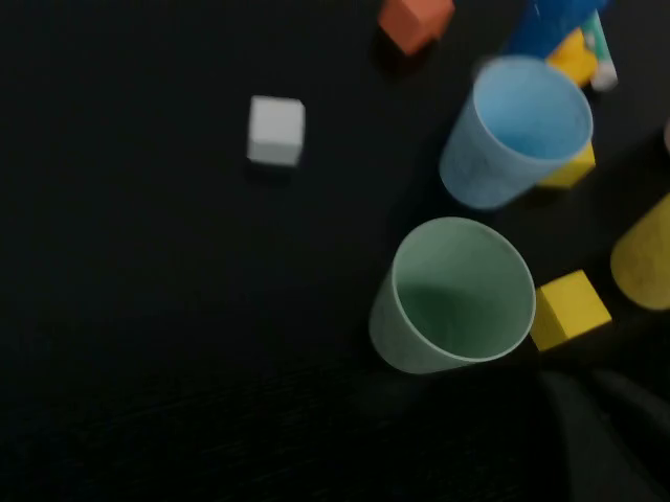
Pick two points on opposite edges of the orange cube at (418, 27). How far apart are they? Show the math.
Real span ≈ 5.1 cm
Edge pixels: (381, 27), (445, 27)
Span in pixels = 445 - 381 = 64 px
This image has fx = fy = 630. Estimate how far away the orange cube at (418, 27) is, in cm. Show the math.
Depth = focal length · real span / span in pixels = 630 · 5.1 / 64 = 50.2 cm
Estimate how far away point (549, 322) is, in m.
0.414
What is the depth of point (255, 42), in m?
0.489
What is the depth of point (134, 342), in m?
0.369
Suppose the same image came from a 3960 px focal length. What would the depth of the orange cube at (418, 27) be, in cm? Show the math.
Depth = focal length · real span / span in pixels = 3960 · 5.1 / 64 = 315.6 cm
